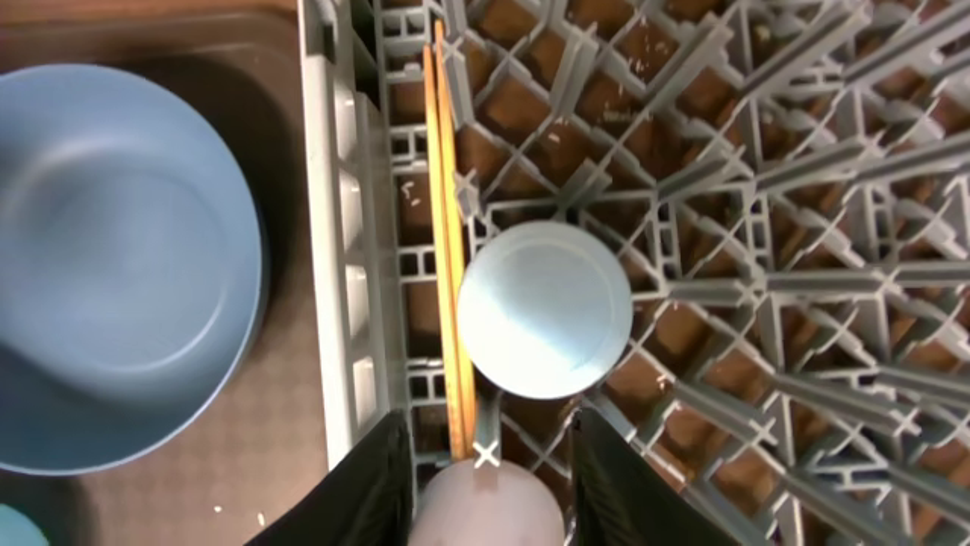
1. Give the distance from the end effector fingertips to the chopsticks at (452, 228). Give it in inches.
7
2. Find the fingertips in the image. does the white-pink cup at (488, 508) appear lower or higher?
lower
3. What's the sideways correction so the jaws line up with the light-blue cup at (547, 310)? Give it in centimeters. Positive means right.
2
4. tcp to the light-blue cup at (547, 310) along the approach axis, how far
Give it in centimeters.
7
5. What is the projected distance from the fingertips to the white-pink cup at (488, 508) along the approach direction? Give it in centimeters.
8
